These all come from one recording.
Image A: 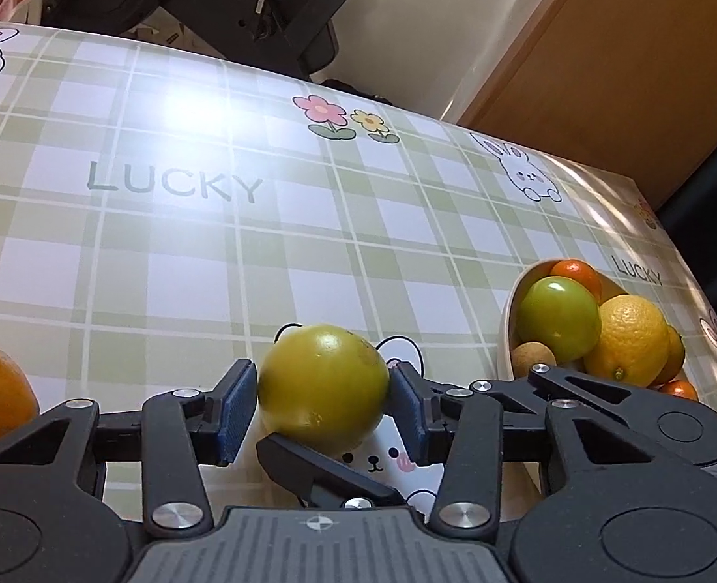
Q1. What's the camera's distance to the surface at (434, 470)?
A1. 19.6 cm

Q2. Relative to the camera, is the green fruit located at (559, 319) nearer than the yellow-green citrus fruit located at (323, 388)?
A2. no

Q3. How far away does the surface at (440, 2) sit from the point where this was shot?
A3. 104.5 cm

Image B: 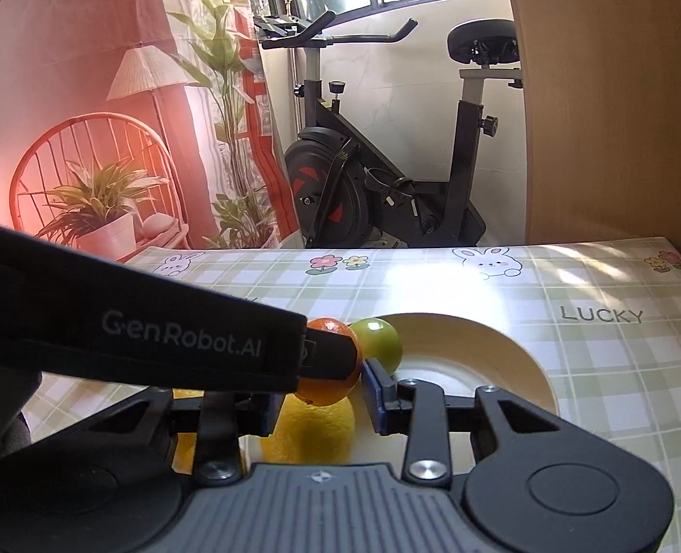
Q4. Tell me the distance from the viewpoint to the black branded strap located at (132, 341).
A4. 5.0 cm

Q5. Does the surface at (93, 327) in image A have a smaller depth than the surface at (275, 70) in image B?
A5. yes

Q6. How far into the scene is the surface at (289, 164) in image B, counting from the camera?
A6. 131.6 cm

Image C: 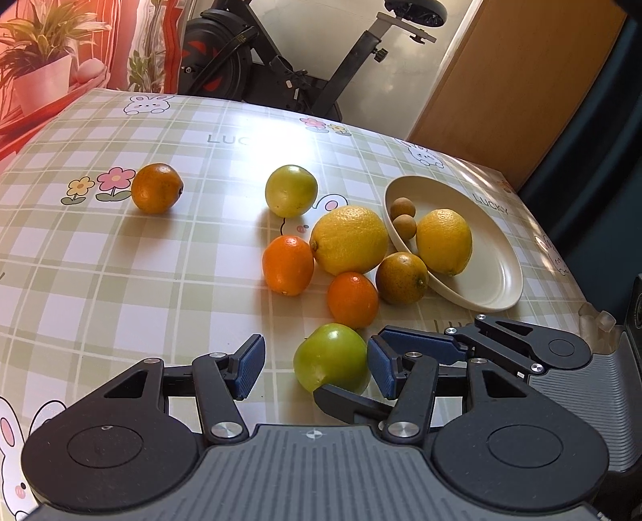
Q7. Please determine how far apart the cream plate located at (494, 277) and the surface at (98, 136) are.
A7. 49.5 cm

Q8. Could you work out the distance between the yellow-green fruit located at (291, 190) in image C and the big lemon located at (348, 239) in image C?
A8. 6.7 cm

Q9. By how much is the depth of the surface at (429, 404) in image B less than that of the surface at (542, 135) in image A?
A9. 50.0 cm

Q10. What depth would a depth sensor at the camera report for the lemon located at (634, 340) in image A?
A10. 23.4 cm

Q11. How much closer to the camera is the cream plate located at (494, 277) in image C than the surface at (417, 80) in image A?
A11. 90.9 cm

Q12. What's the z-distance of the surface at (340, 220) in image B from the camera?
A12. 127.7 cm

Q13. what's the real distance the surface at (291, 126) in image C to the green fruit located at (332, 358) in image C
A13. 34.2 cm

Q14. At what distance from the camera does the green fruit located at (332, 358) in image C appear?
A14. 14.6 cm

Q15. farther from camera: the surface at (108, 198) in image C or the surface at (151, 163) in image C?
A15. the surface at (151, 163) in image C

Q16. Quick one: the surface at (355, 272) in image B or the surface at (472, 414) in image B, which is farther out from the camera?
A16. the surface at (355, 272) in image B

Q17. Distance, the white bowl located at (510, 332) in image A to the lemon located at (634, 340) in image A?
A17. 7.4 cm

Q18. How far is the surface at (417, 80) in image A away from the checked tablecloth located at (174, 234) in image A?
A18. 116.8 cm

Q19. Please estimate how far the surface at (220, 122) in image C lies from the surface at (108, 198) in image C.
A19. 19.1 cm

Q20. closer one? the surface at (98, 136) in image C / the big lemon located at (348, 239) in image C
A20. the big lemon located at (348, 239) in image C

